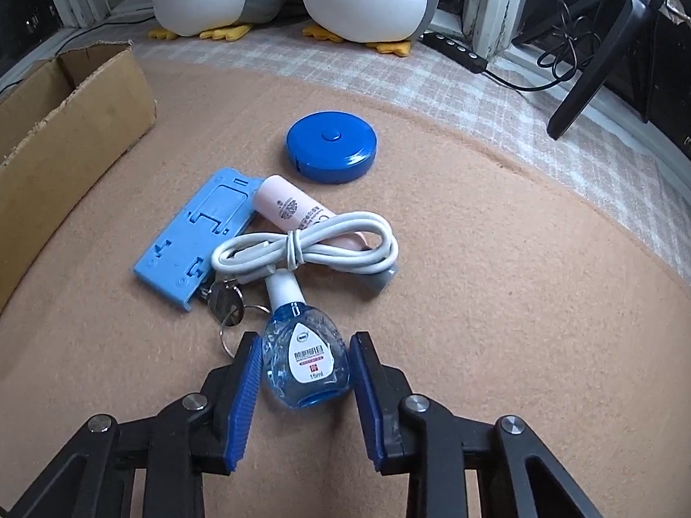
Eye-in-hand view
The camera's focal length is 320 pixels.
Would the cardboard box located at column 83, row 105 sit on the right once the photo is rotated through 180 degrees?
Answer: yes
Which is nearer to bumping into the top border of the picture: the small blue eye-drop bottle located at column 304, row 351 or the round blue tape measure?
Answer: the round blue tape measure
